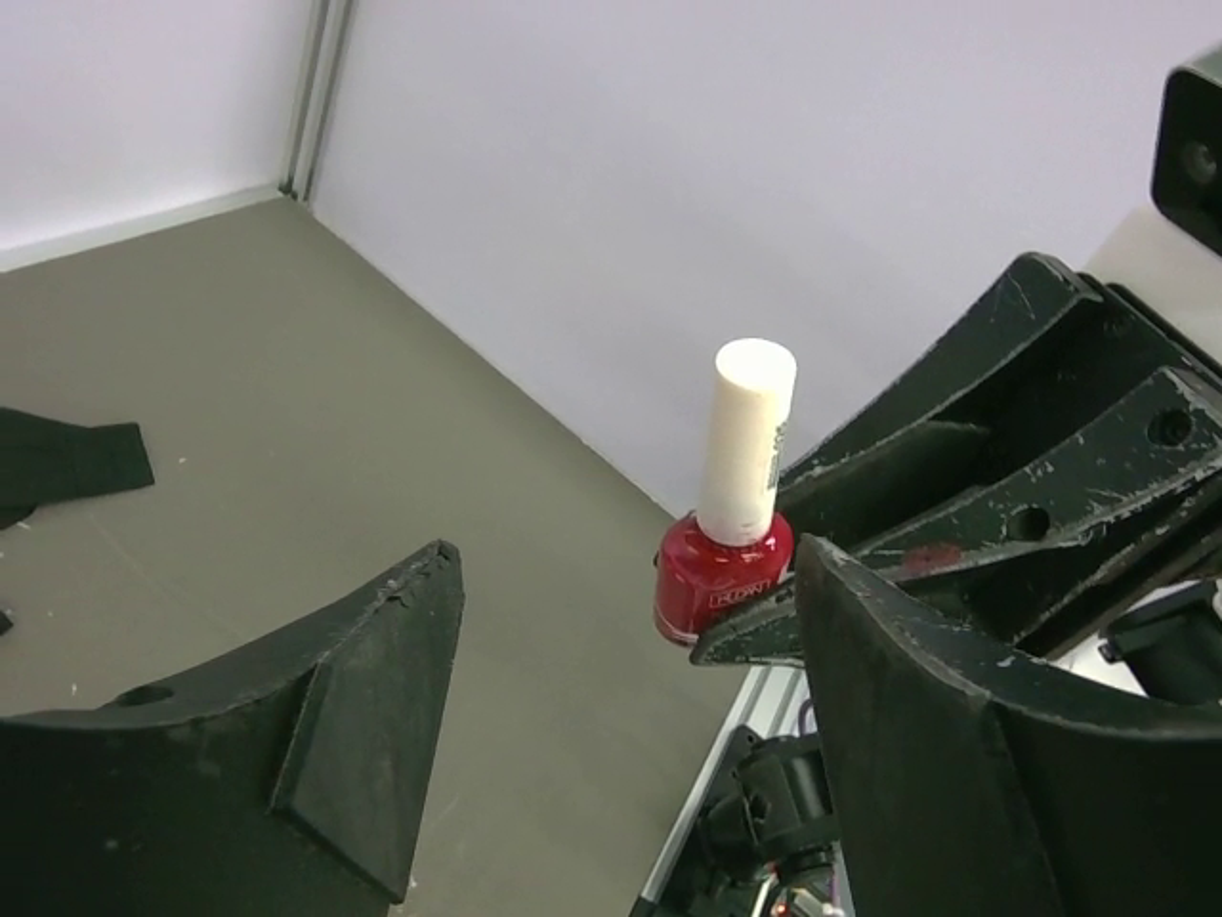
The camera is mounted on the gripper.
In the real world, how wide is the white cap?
Approx. 1.3 cm.

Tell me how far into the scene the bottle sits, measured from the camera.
Approx. 16.6 cm.

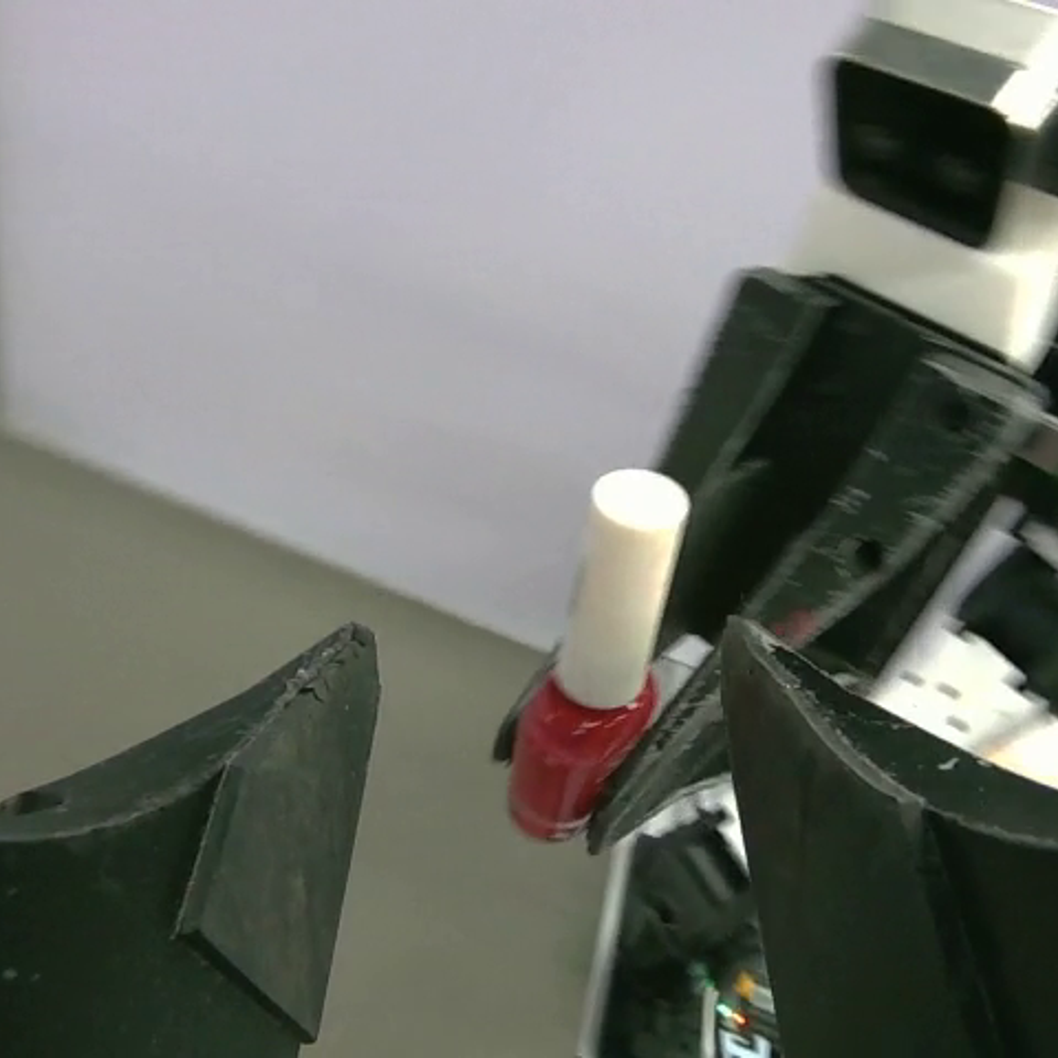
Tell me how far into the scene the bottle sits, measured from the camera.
Approx. 15.9 cm.

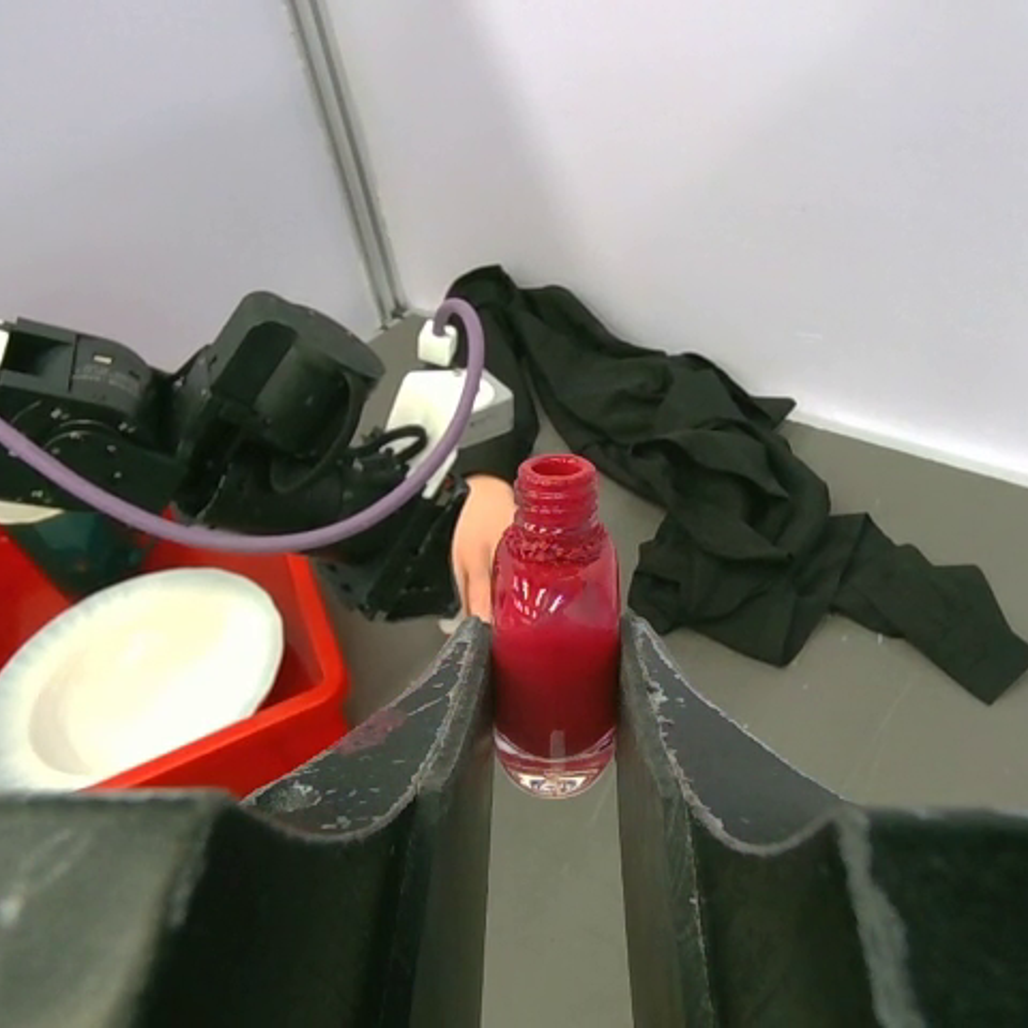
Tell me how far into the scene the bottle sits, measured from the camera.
Approx. 12.1 cm.

